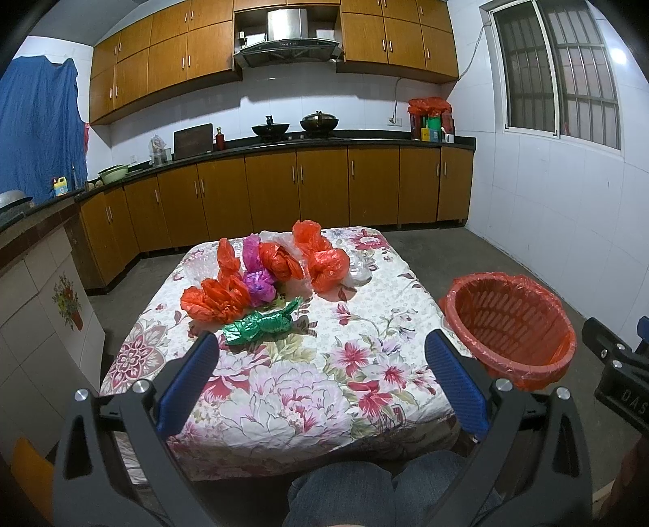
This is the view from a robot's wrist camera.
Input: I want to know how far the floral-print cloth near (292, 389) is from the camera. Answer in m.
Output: 0.268
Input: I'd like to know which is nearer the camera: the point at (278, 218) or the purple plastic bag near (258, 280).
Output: purple plastic bag near (258, 280)
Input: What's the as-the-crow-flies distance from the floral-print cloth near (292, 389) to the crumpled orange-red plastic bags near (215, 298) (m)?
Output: 0.196
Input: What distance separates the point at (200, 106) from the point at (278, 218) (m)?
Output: 1.418
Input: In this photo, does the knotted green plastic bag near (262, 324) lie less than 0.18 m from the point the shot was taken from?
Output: no
